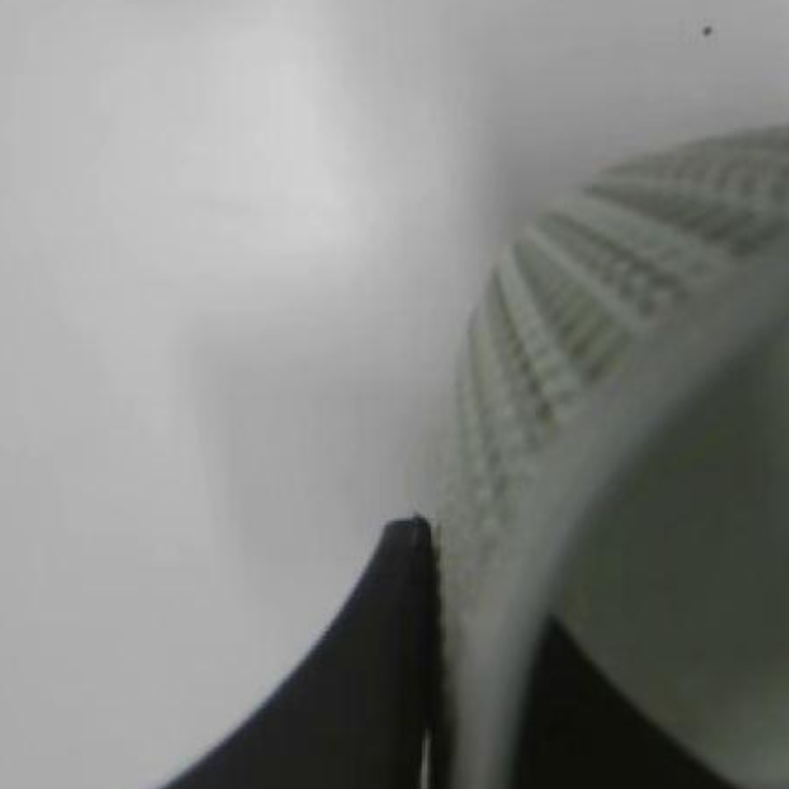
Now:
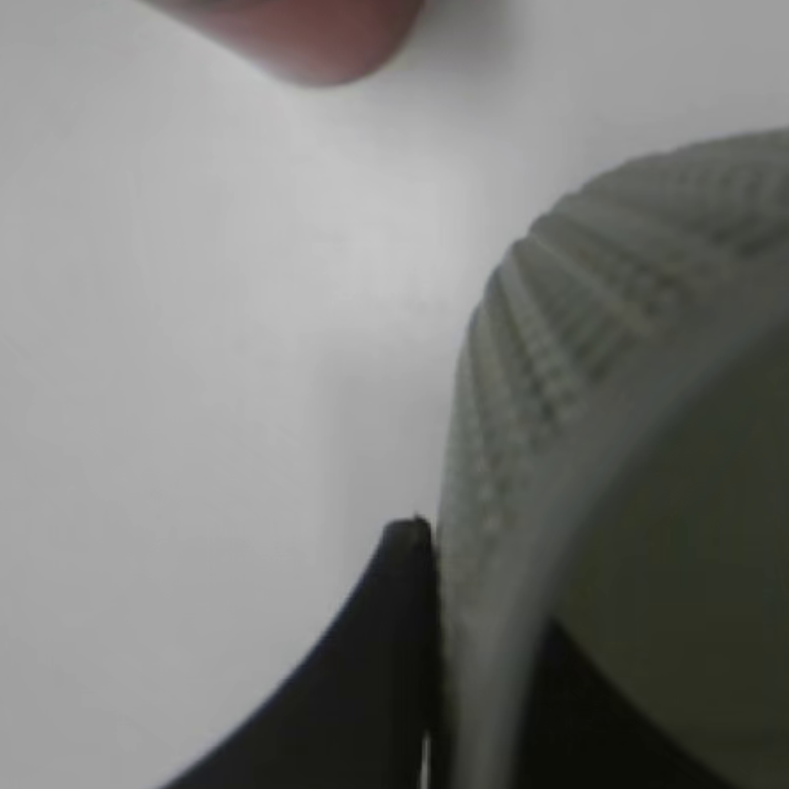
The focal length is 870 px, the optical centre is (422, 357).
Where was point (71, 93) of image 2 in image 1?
out of view
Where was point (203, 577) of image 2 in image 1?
[18, 581]
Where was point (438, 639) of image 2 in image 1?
on the gripper
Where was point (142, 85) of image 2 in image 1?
out of view
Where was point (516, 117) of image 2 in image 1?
[345, 1]
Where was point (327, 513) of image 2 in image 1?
[160, 496]
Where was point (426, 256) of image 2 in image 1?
[248, 182]
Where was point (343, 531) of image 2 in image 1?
[182, 515]
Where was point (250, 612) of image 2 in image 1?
[82, 615]
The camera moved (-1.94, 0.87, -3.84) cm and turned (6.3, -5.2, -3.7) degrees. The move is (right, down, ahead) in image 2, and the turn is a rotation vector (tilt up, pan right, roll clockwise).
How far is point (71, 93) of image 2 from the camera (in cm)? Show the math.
In image 1: out of view, so can't triangulate
Depth by eye ~ 22.8 cm
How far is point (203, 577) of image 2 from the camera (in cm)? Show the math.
In image 1: (18, 581)
Lens distortion: small
Without the rotation = (18, 581) rotated by (-6.3, 5.2, 3.7) degrees = (83, 651)
Shift in x = 83 - 203 = -120 px
Pixels from centre = 83 - 422 = -339 px
Depth = (focal length * move right - pixels from centre * move ahead) / shift = (870 * (-1.94) - (-339) * (-3.84)) / (-120) = (-1687.8 - 1301.76) / (-120) = -2989.56 / (-120) = 24.9 cm
